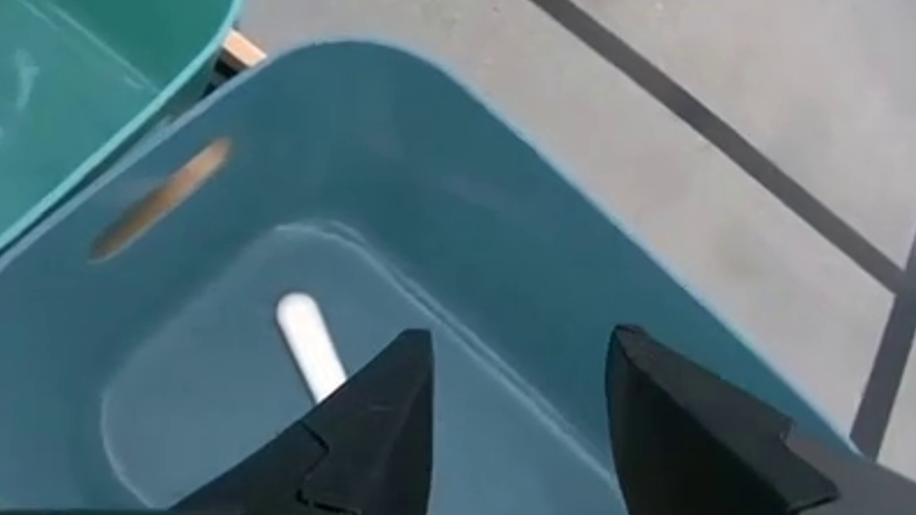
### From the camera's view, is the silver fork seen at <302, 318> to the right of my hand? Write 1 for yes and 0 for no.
0

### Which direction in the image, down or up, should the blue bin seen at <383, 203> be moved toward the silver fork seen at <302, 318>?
Down.

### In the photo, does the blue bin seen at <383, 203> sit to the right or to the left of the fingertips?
Left.

